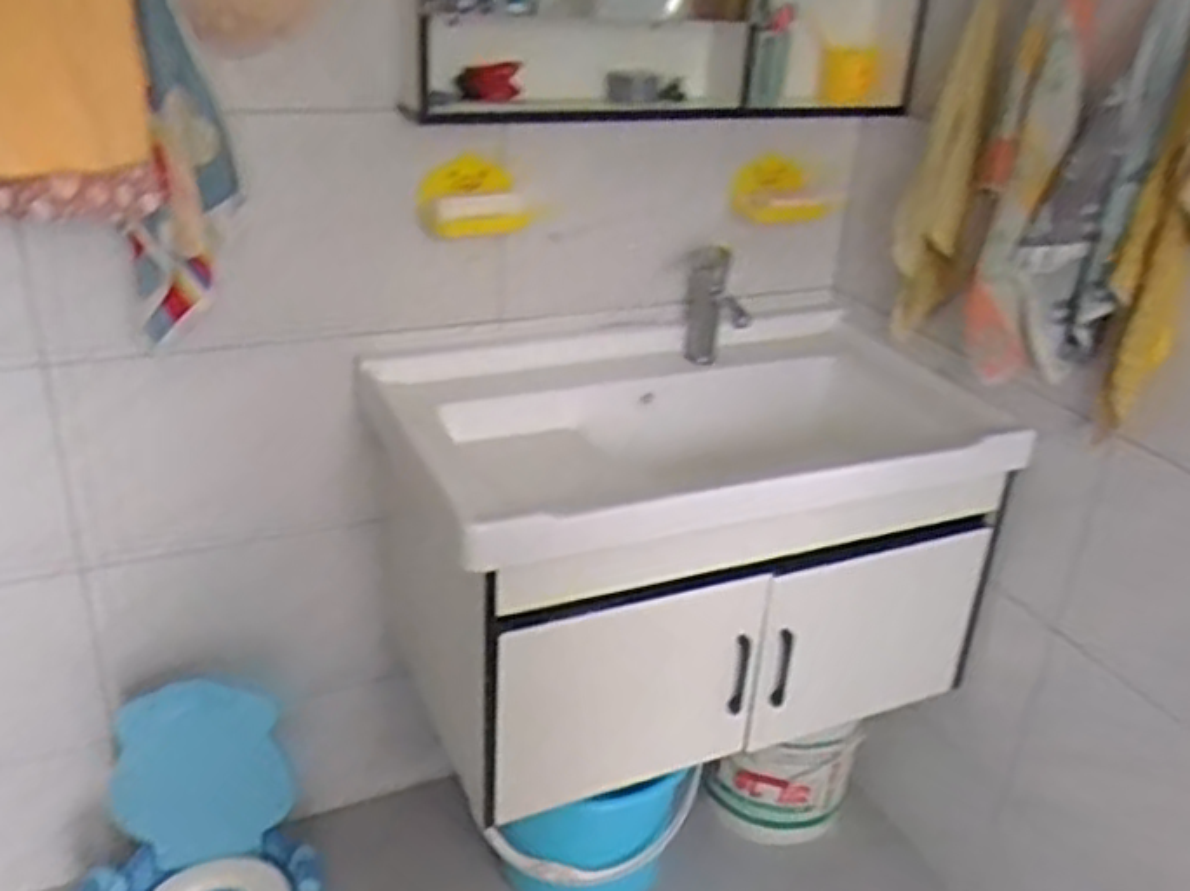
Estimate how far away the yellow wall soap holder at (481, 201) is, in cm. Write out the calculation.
Opposite edges: (417, 207), (533, 207)
Real span ≈ 16.0 cm
Span in pixels = 533 - 417 = 116 px
Focal length ≈ 1060 px
Distance = focal length * real span / span in pixels = 1060 * 16.0 / 116 = 146.2 cm
